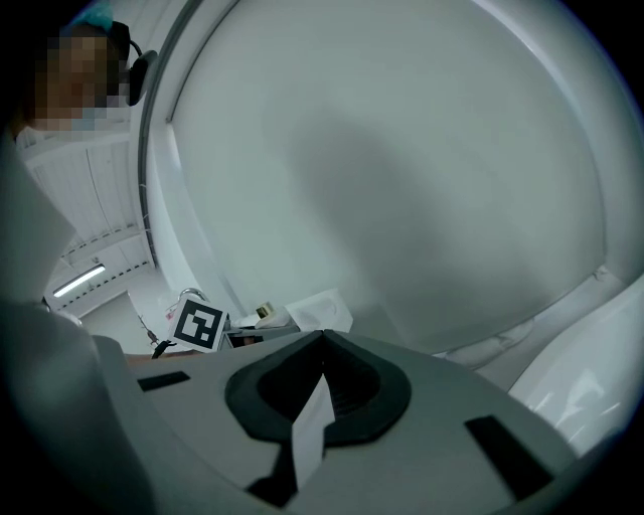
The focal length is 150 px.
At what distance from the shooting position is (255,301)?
71.1cm

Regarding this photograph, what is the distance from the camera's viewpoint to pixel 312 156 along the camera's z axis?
1.125ft

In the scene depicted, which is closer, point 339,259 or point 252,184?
point 339,259

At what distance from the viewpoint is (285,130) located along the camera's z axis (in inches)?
13.67

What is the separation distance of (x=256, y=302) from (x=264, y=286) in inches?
6.13

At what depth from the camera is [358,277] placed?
399 millimetres

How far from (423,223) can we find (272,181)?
0.424 meters

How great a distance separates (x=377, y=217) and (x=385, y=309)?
9.79 inches

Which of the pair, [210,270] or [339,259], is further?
[210,270]

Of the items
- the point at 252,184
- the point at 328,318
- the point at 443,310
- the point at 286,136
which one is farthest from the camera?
the point at 252,184

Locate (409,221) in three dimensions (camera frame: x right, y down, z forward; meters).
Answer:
(0.185, -0.074, 0.298)

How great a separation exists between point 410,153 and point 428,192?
89 mm

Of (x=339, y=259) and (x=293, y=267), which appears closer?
(x=339, y=259)

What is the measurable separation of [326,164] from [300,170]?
3.06 inches

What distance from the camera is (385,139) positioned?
25.9 cm

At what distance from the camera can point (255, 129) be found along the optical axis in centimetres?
38.6

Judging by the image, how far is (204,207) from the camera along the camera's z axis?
0.691 metres

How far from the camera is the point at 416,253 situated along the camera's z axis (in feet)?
1.025

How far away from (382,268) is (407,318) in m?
0.165

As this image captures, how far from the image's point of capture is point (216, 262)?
0.805 metres

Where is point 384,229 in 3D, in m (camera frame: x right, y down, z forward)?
(0.140, -0.060, 0.328)

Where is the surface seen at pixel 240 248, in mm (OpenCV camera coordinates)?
(-362, -31, 620)

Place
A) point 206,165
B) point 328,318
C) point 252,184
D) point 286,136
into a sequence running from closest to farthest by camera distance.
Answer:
point 328,318 → point 286,136 → point 252,184 → point 206,165
